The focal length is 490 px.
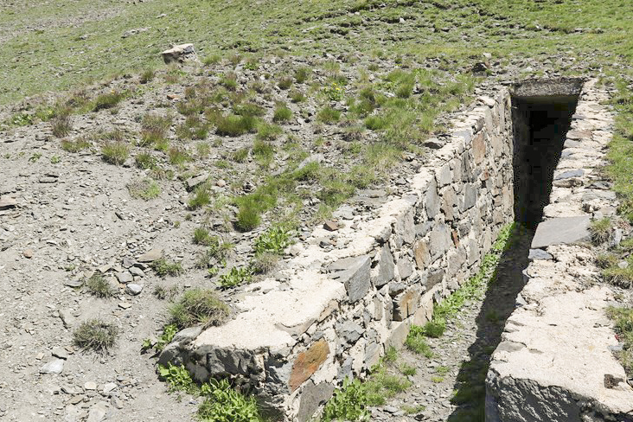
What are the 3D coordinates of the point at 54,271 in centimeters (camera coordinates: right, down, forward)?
(-419, 97, 816)

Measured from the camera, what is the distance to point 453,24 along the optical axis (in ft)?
73.2

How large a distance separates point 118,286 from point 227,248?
180 centimetres

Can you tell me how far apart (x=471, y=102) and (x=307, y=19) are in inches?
545

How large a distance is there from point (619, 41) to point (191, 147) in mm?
15642

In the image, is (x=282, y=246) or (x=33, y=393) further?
(x=282, y=246)

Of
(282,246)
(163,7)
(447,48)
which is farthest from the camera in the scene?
(163,7)

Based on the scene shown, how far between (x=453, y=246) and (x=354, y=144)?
3299mm

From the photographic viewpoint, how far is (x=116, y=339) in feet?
24.0

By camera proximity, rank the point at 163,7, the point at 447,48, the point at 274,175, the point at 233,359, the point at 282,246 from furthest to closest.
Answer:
the point at 163,7
the point at 447,48
the point at 274,175
the point at 282,246
the point at 233,359

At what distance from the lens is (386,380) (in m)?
7.68

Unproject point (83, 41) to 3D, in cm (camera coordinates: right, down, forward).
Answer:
(-1251, -913, 2717)

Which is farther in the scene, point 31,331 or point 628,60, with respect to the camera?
point 628,60

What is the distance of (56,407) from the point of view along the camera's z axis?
630 centimetres

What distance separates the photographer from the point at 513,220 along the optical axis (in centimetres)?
1603

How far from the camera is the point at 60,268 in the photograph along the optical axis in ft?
27.0

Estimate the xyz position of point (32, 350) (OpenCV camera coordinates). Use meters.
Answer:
(-3.83, 1.89, 6.93)

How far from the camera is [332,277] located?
24.6 feet

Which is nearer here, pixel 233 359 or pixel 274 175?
pixel 233 359

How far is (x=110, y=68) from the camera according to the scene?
67.2ft

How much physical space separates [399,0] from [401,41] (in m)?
6.35

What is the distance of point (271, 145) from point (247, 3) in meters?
21.8

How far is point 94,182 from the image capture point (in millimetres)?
10240
